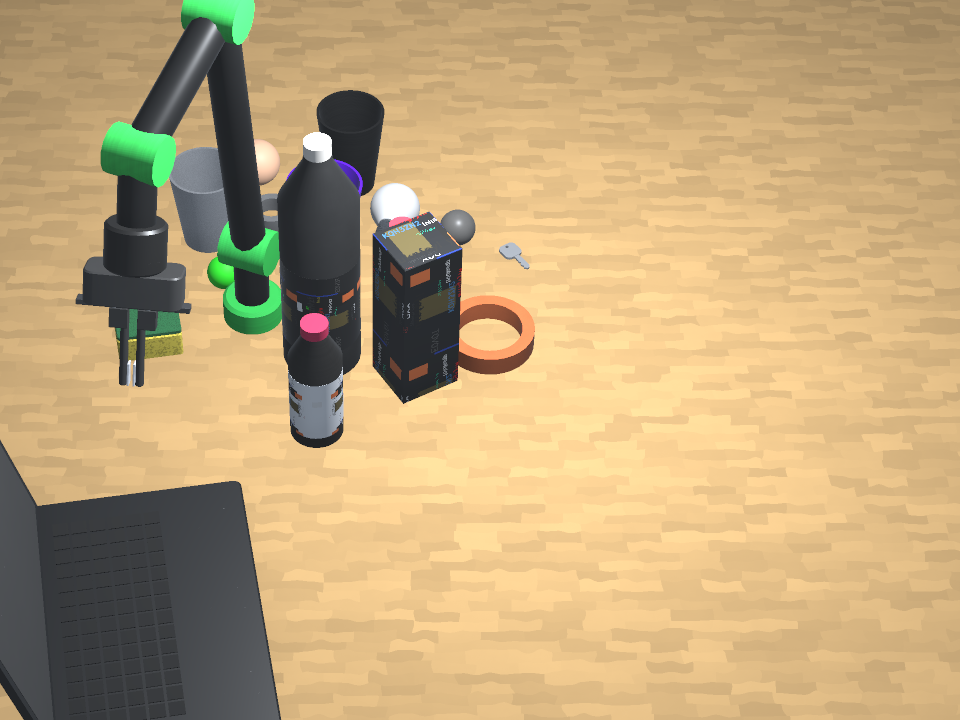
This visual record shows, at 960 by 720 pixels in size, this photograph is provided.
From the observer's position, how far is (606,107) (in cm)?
289.2

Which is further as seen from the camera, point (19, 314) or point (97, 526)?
point (19, 314)

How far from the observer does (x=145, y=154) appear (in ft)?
7.16

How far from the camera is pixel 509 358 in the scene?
8.338 ft

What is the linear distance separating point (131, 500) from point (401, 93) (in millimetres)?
756

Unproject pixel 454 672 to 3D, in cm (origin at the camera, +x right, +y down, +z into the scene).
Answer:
(-2.6, 31.3, 226.1)

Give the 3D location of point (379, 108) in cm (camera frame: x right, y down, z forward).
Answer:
(-12.1, -30.2, 270.9)

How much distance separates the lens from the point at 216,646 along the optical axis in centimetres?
225.8

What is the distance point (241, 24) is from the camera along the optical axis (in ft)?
7.35

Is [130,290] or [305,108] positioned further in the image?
[305,108]

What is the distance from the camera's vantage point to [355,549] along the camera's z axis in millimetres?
2367

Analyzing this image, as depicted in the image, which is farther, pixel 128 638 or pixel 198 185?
pixel 198 185

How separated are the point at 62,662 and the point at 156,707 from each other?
11.1 centimetres

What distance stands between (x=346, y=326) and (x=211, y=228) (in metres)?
0.25

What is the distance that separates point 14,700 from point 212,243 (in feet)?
2.45

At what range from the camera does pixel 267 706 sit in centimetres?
221.0

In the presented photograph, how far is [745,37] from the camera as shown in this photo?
3.00m
